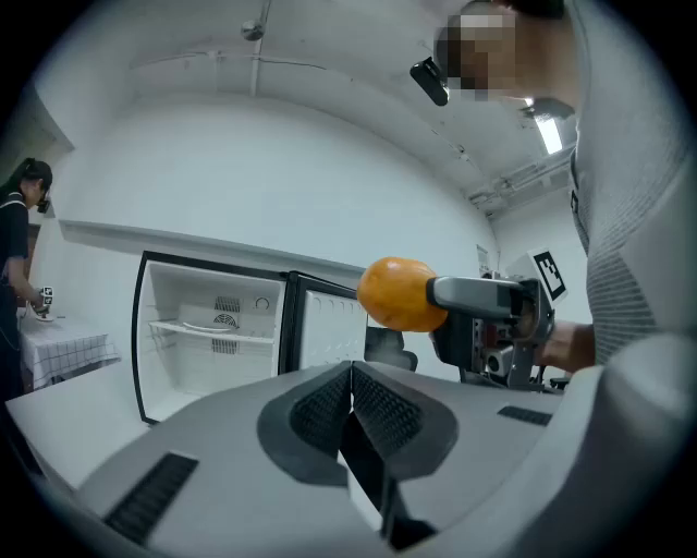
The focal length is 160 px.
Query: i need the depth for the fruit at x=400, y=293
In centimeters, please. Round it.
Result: about 14 cm
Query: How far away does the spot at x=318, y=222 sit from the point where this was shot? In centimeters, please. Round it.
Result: about 107 cm
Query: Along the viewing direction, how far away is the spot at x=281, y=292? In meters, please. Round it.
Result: about 0.39 m
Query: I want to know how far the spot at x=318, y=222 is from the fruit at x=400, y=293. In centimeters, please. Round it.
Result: about 104 cm
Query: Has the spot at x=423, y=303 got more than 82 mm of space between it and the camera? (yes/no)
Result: yes
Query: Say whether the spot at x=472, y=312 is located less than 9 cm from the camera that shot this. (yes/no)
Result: no
